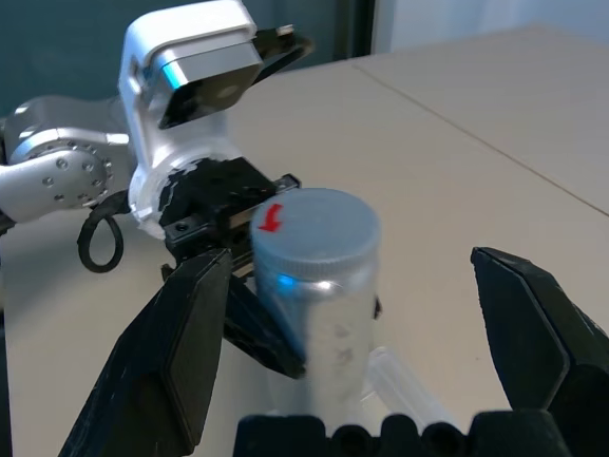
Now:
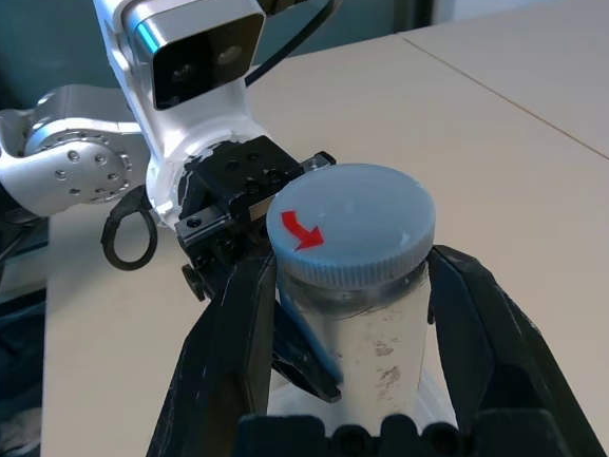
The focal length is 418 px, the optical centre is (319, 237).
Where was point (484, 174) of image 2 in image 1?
[428, 190]
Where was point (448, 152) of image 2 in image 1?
[396, 170]
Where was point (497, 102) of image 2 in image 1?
[438, 127]
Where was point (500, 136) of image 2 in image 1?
[441, 157]
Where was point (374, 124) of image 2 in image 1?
[329, 142]
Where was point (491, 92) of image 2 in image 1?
[433, 118]
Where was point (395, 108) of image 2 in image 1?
[348, 129]
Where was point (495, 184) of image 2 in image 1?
[437, 199]
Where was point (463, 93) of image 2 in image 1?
[409, 118]
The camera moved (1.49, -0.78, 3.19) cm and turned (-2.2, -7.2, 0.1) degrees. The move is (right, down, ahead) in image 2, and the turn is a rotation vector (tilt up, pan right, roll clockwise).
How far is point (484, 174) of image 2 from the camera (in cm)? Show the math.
Match in image 1: (428, 190)
Lens distortion: small
Corrected for the turn = (428, 190) rotated by (2.2, 7.2, -0.1) degrees = (487, 171)
Disparity in x = 487 - 484 = 3 px, too small to triangulate
Depth ~ 38.8 cm
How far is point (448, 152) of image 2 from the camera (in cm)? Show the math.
Match in image 1: (396, 170)
Lens distortion: small
Corrected for the turn = (396, 170) rotated by (2.2, 7.2, -0.1) degrees = (453, 151)
Disparity in x = 453 - 448 = 5 px, too small to triangulate
Depth ~ 42.1 cm
